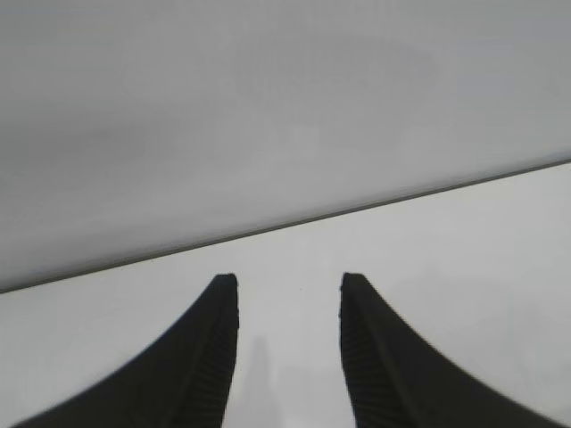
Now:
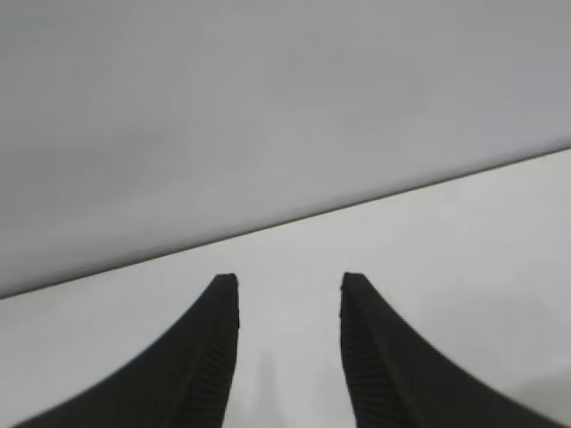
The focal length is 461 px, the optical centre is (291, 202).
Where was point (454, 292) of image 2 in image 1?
[460, 314]
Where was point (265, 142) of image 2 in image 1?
[260, 139]
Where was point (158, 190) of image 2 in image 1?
[134, 189]
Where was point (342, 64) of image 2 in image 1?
[354, 54]
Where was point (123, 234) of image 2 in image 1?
[93, 235]
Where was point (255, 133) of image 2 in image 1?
[249, 129]
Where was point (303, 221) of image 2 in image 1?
[297, 228]
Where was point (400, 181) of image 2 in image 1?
[404, 187]
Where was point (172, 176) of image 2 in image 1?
[151, 173]
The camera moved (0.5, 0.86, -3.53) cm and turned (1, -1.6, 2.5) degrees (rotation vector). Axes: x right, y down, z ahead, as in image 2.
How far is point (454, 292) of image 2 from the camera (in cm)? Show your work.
Same point in image 1: (460, 314)
Lens distortion: small
Corrected for the turn = (460, 314) rotated by (-1, 1.6, -2.5) degrees = (481, 316)
Shift in x = 481 - 454 = 27 px
Pixels from centre = 481 - 291 = 190 px
Depth = (focal length * move right - pixels from centre * move ahead) / shift = (461 * 0.5 - 190 * (-3.53)) / 27 = (230.5 - (-670.7)) / 27 = 901.2 / 27 = 33.4 cm
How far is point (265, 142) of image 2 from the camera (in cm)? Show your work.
Same point in image 1: (260, 139)
Lens distortion: small
Corrected for the turn = (260, 139) rotated by (-1, 1.6, -2.5) degrees = (270, 148)
Shift in y = 148 - 142 = 6 px, too small to triangulate
Depth ~ 28.6 cm
